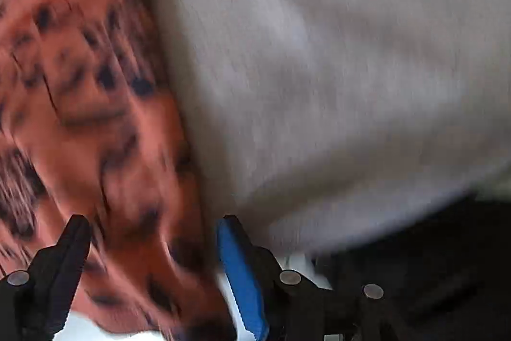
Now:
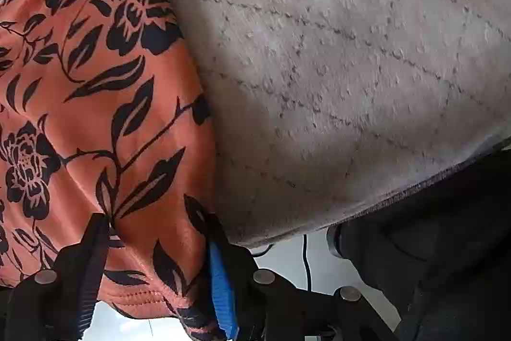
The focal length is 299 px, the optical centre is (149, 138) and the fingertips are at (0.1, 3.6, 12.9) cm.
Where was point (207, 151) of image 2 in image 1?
[190, 200]
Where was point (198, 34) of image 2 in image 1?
[183, 79]
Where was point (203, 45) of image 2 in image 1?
[187, 92]
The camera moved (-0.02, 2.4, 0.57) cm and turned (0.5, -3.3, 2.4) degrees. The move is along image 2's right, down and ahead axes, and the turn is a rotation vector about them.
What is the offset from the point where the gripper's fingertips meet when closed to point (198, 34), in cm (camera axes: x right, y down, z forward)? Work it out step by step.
Match in image 1: (183, 79)
Lens distortion: too large to triangulate
Estimated depth ~ 13.8 cm
Right of the camera ~ 2.4 cm
Down from the camera ~ -5.1 cm
Offset = (right, down, depth) - fingertips = (2.4, -5.1, 13.8) - (0.1, 3.6, 12.9) = (2.3, -8.7, 0.9) cm
Between the fingers? no
